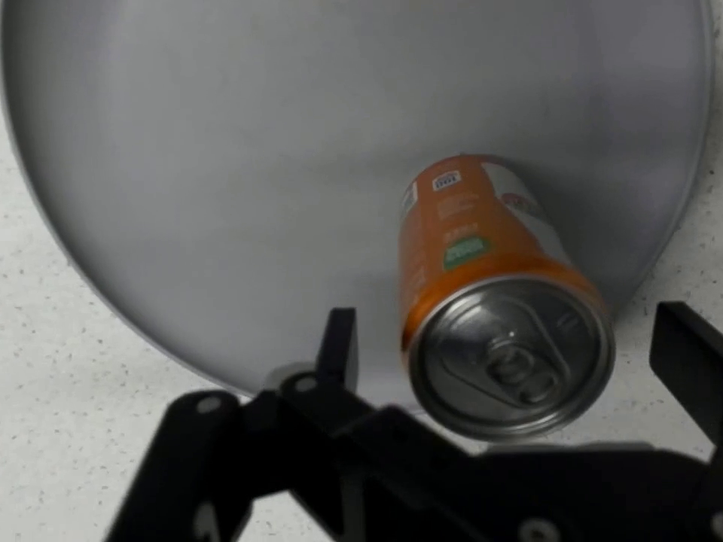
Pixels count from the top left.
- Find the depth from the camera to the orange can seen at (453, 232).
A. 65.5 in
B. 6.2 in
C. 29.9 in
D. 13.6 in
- B
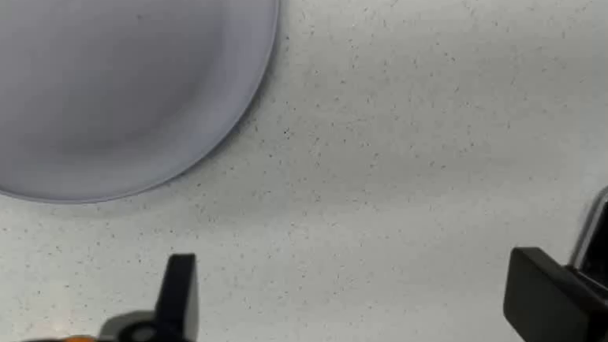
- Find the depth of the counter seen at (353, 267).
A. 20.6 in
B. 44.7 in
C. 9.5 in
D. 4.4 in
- A
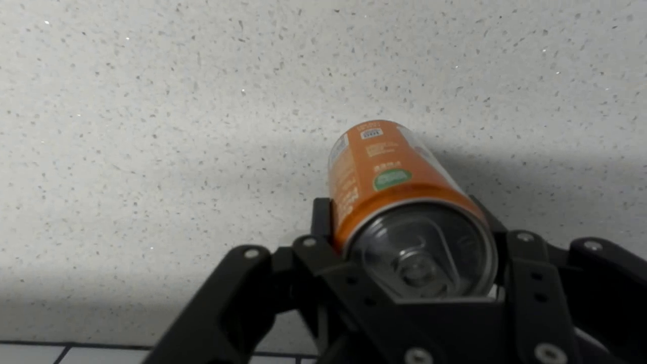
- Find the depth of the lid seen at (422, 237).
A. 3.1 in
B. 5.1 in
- B
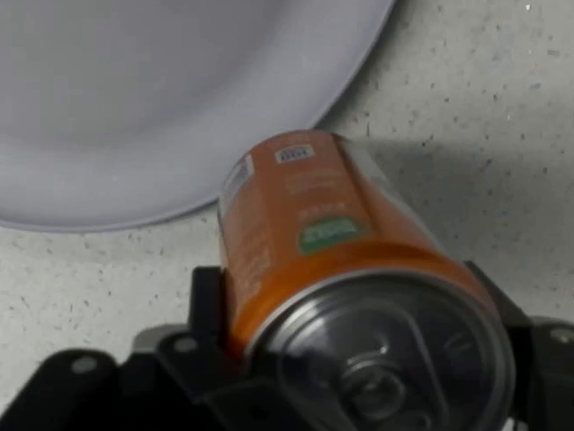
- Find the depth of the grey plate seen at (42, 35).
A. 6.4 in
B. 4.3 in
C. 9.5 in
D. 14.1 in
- C
